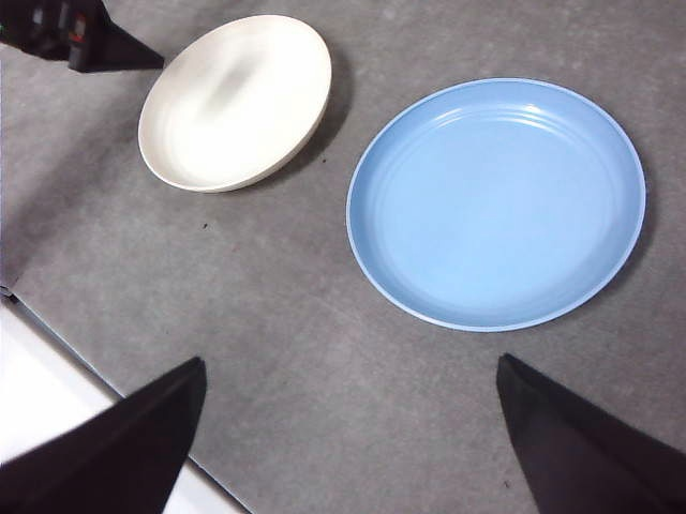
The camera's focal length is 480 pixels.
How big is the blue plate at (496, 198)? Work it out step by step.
Physical size ~ 19.7 cm
Edges: (347, 205), (644, 205)
Size in pixels = 644 - 347 = 297 px
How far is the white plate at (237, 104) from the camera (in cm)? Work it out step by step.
Physical size ~ 19.7 cm
Edges: (162, 179), (312, 29)
Size in pixels = sqrt((312 - 162)**2 + (179 - 29)**2) = 212 px
Depth = focal length * physical size / size in pixels = 480 * 19.7 / 212 = 44.6 cm
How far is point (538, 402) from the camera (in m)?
0.099
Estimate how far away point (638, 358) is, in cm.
29.4
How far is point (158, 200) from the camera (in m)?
0.468
